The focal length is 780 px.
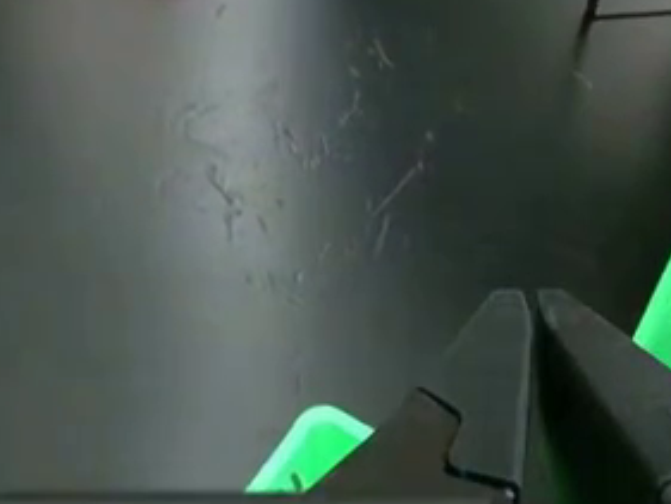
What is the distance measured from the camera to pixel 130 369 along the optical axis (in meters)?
0.322

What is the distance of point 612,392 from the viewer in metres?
0.074

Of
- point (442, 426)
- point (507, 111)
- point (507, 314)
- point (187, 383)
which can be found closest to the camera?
point (442, 426)

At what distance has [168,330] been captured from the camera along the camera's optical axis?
0.330 meters

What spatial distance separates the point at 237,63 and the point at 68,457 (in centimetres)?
20.6

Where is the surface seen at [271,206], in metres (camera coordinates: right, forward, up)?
(-0.027, 0.363, 0.021)

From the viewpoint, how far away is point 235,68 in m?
0.411

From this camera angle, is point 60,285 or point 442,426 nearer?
point 442,426

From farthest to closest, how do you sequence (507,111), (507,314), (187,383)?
(507,111) → (187,383) → (507,314)

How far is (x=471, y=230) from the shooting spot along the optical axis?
35.3 centimetres

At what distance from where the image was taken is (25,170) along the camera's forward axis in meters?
0.376

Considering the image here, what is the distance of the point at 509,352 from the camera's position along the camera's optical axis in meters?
0.084

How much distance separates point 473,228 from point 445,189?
0.025 meters

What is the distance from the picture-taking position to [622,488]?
2.70 inches

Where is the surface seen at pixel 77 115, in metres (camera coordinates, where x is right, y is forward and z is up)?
(-0.119, 0.394, 0.065)

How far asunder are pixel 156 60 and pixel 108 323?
0.489 feet

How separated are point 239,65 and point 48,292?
14.7cm

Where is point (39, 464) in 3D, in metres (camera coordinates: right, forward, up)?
(-0.101, 0.302, -0.074)

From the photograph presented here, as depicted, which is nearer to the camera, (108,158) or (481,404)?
(481,404)

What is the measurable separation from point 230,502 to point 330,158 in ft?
1.126

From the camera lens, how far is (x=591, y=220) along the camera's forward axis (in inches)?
13.98

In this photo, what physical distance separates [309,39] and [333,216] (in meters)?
0.117
